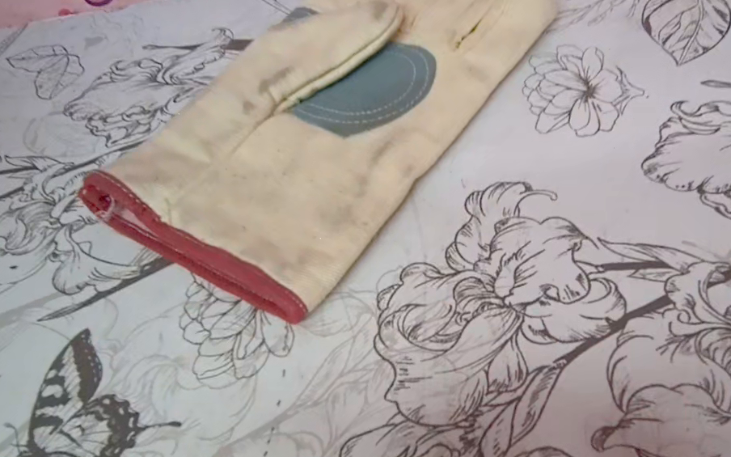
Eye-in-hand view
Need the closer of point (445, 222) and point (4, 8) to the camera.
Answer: point (445, 222)
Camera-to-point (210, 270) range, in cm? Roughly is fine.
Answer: 23
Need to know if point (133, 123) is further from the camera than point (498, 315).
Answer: Yes.
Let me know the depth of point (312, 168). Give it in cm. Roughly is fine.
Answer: 25
